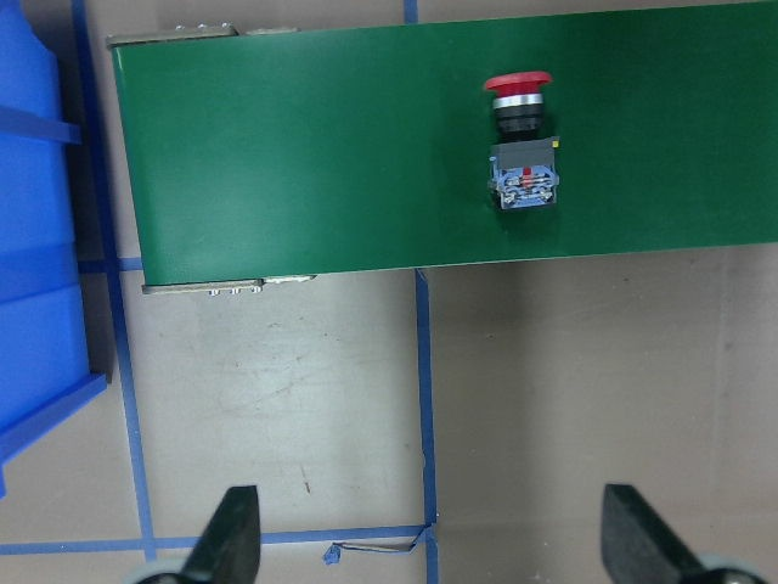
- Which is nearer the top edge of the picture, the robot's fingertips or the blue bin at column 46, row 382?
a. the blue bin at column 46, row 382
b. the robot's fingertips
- a
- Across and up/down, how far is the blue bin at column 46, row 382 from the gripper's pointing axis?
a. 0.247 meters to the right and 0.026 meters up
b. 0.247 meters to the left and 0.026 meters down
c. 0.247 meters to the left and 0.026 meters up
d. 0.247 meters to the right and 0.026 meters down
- b
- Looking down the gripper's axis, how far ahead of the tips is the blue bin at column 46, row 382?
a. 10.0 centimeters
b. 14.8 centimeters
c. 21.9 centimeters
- c
